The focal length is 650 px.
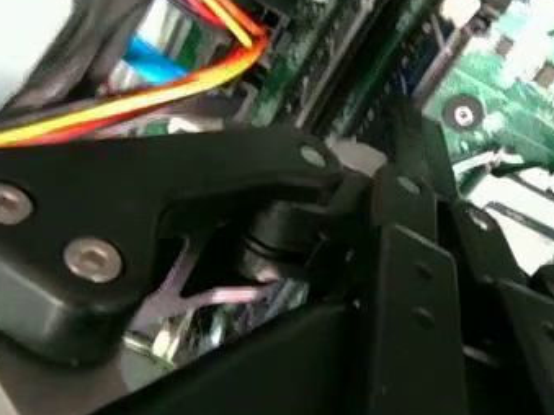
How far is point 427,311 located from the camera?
0.281 feet

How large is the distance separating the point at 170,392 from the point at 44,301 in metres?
0.016

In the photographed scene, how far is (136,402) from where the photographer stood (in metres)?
0.068

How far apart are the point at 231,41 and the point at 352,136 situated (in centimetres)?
5.1

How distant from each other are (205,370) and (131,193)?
0.091ft

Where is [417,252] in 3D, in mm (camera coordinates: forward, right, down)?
(98, 22, 7)

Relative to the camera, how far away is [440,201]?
13.0cm

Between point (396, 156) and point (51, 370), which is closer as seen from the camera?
point (51, 370)

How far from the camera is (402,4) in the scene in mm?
162

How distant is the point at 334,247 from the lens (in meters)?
0.115

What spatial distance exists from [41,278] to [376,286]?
0.041 m

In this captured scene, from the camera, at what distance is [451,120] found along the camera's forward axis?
0.187 meters

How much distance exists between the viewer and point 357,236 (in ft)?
0.362

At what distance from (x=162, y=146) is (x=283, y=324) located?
3.5cm

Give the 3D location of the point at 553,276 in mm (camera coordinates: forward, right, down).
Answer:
(118, 52, 13)

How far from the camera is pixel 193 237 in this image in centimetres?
10.3

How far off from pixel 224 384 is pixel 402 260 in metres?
0.034

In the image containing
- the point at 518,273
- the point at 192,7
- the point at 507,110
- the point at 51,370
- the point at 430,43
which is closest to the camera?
the point at 51,370

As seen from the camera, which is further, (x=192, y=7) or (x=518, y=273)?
(x=192, y=7)

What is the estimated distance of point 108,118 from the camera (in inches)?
5.64

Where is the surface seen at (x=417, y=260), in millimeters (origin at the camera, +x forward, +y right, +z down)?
(96, 21, 8)

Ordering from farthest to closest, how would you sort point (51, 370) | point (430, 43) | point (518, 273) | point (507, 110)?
point (507, 110) > point (430, 43) > point (518, 273) > point (51, 370)

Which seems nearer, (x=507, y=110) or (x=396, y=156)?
(x=396, y=156)
